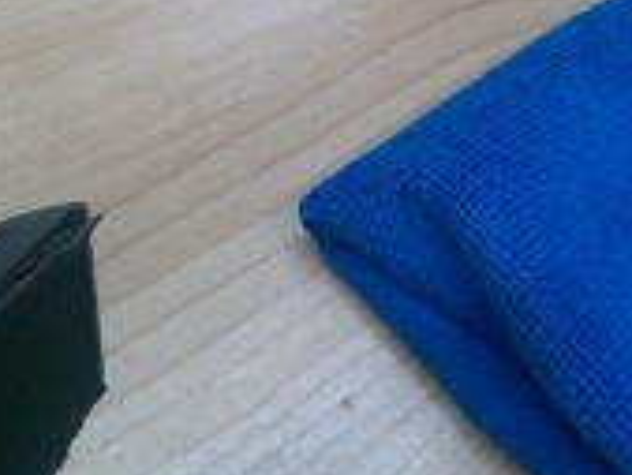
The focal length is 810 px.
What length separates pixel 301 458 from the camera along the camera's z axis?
0.505 feet

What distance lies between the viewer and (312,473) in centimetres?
15.3

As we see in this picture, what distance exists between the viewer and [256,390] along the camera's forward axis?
0.161 meters

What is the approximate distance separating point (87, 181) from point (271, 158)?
0.137ft

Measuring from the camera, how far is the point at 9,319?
0.243 ft

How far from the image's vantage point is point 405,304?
0.533 ft

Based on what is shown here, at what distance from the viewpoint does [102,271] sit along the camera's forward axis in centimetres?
17.3

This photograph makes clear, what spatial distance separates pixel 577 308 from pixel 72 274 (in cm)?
9.5

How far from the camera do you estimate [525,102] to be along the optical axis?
6.59 inches

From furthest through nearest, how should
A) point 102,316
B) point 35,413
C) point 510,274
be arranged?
1. point 102,316
2. point 510,274
3. point 35,413

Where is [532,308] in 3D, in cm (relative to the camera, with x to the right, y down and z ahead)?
(3.9, 1.3, 14.4)

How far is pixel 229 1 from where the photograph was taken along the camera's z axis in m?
0.218

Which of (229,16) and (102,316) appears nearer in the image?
(102,316)

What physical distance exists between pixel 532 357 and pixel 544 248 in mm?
21

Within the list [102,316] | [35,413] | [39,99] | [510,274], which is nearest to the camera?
[35,413]

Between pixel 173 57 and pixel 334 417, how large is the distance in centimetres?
10.2

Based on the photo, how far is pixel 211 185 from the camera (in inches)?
7.33

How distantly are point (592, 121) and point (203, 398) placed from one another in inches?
3.88

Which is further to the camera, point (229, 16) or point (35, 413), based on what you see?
point (229, 16)

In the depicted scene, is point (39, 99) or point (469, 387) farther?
point (39, 99)

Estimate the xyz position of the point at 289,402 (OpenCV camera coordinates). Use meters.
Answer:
(-0.005, 0.032, 0.160)

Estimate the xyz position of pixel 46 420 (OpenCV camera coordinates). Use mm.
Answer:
(-26, 18, 82)

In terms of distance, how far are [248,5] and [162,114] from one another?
0.044 metres
